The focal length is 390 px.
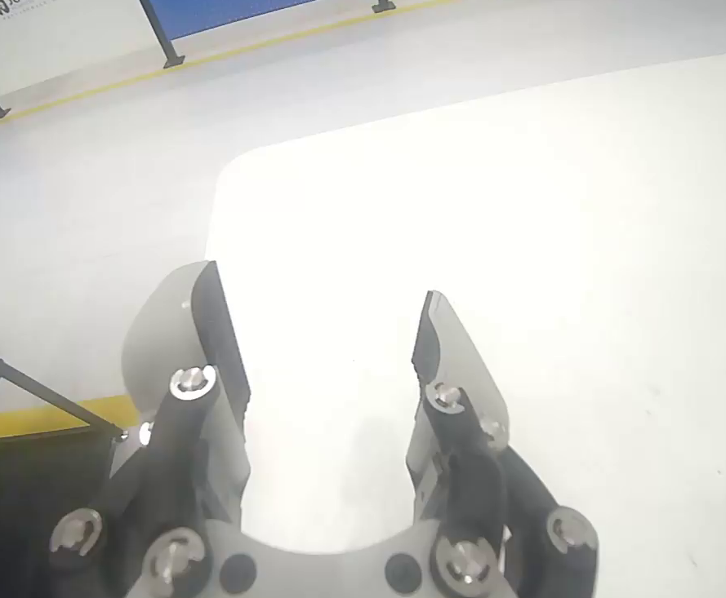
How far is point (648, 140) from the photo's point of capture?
370 mm

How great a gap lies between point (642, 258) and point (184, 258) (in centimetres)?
141.7

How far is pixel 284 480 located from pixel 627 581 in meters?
0.182

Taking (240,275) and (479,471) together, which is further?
(240,275)

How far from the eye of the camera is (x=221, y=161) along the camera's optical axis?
1755 millimetres

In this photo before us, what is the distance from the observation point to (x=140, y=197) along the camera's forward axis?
5.519 feet

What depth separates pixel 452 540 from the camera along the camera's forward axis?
0.065 meters

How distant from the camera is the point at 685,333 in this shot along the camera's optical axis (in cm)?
25.7

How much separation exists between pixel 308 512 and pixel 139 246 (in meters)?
1.566

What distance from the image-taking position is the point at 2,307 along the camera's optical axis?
1397mm

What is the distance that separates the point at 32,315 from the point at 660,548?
1821 mm

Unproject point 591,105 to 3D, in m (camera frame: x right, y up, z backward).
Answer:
(0.235, 0.199, -0.412)

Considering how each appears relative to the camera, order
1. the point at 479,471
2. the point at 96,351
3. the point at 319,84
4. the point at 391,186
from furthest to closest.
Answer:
the point at 319,84 > the point at 96,351 > the point at 391,186 > the point at 479,471

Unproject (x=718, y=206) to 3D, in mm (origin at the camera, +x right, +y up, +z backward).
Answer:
(280, 73, -314)

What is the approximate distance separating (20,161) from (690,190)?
9.894ft

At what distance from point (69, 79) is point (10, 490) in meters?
3.022

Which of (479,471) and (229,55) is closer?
(479,471)

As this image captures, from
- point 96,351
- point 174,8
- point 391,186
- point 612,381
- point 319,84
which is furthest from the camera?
point 174,8

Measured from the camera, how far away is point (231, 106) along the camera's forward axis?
2.047m

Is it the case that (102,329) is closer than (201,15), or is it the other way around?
(102,329)

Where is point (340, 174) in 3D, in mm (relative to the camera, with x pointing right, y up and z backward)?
(-23, 130, -410)

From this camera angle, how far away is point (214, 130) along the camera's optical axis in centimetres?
192.5

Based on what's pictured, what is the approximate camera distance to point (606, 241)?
0.310 metres
